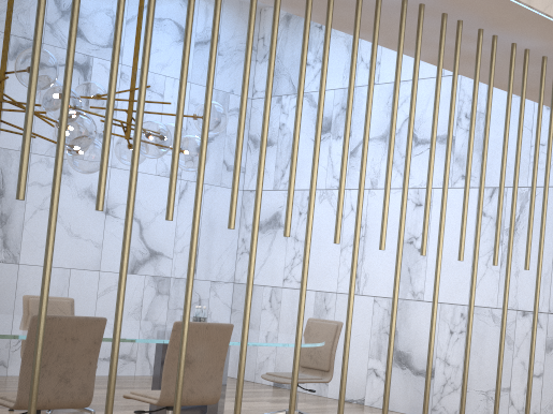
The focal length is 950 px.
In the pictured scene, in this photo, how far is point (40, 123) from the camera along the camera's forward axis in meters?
11.1

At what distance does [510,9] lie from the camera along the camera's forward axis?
3825 mm

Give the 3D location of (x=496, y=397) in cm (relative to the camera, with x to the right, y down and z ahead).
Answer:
(96, 84, 408)

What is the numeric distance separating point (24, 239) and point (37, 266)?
1.12 feet

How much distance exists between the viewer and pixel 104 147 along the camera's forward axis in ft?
9.35

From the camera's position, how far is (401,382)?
10379 millimetres

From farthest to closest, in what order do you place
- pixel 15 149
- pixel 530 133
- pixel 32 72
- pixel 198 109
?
pixel 15 149
pixel 530 133
pixel 198 109
pixel 32 72

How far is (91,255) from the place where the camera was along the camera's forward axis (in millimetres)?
11535

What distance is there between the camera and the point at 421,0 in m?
3.86

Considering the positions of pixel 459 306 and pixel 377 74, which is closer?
pixel 459 306

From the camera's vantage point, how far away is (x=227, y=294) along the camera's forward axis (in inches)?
504

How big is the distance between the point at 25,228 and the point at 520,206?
548cm

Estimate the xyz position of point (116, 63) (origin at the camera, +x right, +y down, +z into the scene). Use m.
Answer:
(-0.46, -0.42, 2.87)

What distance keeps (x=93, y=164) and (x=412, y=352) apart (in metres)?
4.65

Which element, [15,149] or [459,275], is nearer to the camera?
[459,275]

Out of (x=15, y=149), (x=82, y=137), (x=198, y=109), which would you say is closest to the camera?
(x=82, y=137)

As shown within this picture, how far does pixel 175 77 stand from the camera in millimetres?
12283

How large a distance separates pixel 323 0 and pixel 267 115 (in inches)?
39.1

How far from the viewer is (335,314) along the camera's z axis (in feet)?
37.1

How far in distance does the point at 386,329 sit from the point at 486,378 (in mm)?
1511

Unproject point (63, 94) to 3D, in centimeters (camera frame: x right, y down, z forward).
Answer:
(-59, -31, 277)

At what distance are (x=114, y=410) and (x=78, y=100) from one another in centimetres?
312

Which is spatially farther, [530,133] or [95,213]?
[95,213]
